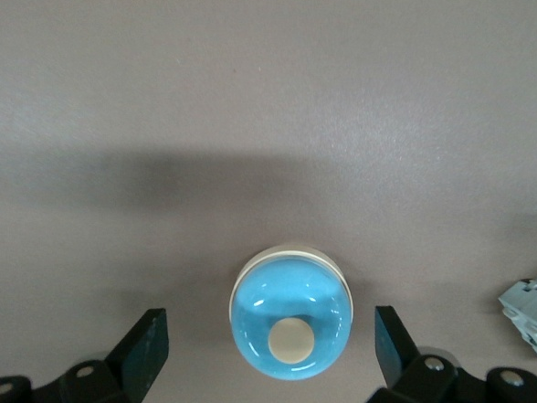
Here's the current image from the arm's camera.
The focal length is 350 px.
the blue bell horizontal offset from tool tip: Right: 0.4 inches.
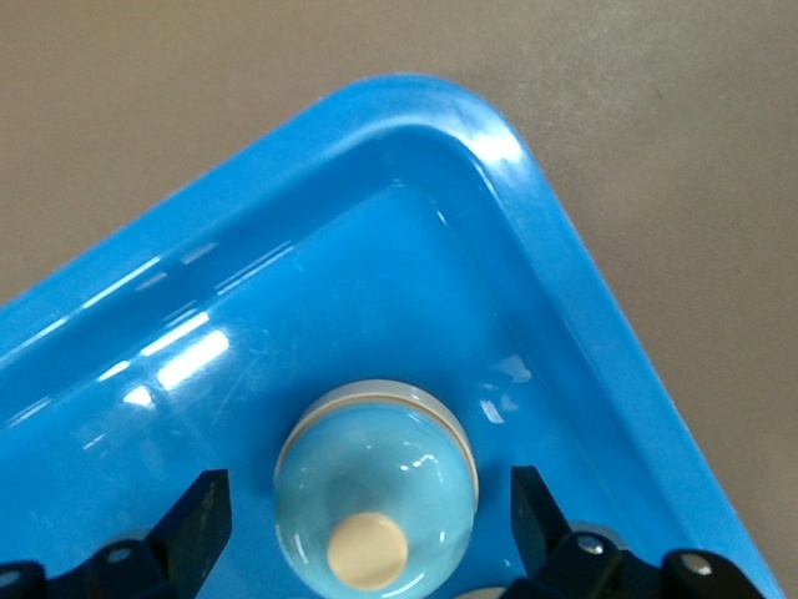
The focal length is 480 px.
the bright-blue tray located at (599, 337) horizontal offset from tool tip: Right: 2.4 inches.
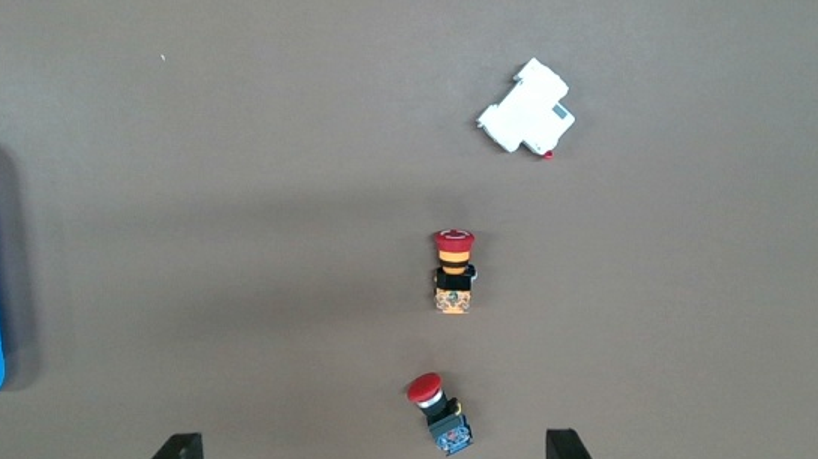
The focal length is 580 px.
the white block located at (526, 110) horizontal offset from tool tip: Right: 4.5 inches.
